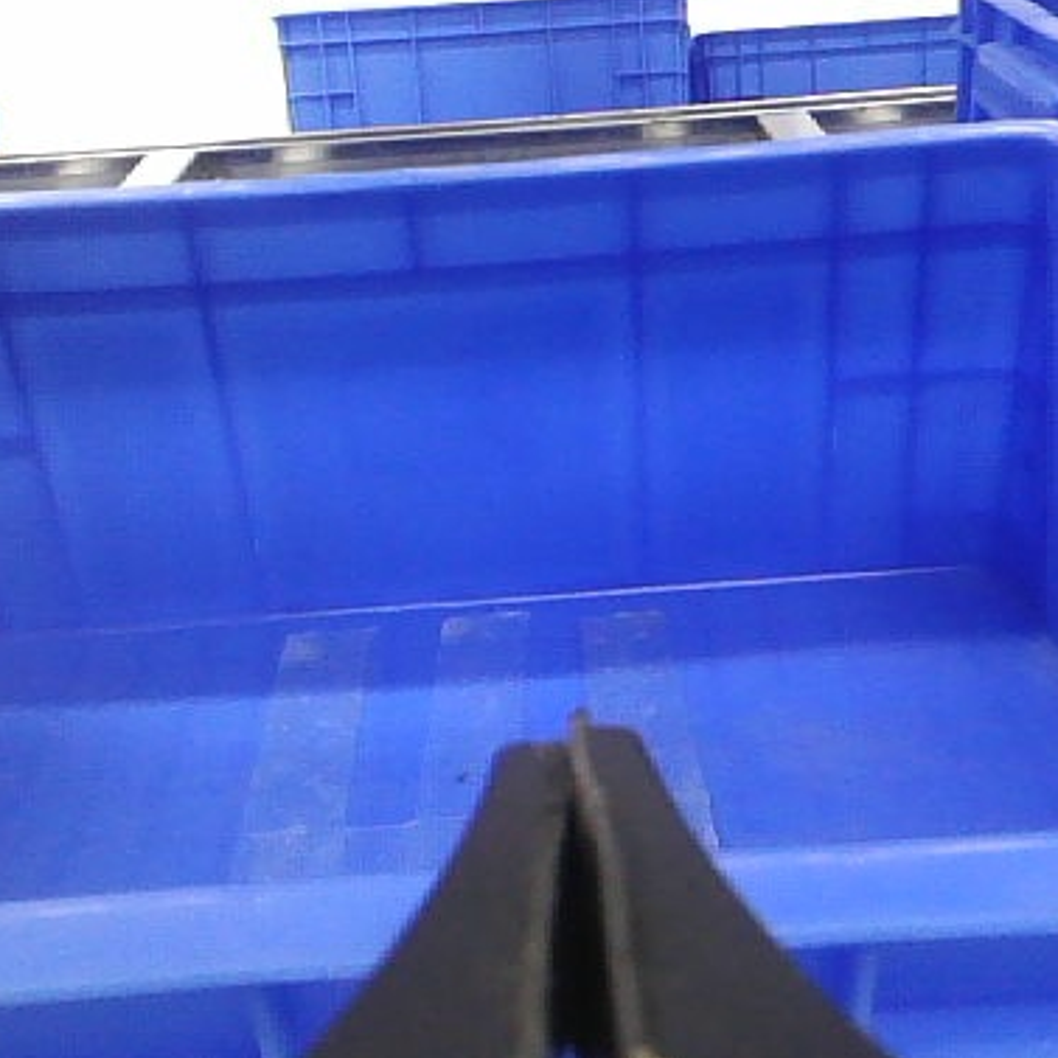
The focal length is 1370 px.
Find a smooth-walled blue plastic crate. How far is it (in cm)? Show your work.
Pixel: (593, 51)
Endpoints: (288, 73), (688, 47)
Size in the image = sqrt((688 - 288)^2 + (73 - 47)^2) = 401 px
Physical size: about 39.4 cm
Distance from the camera = focal length * physical size / size in the image = 1370 * 39.4 / 401 = 134.6 cm
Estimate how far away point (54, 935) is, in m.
0.159
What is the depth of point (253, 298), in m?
0.435
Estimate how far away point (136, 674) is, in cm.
46.4
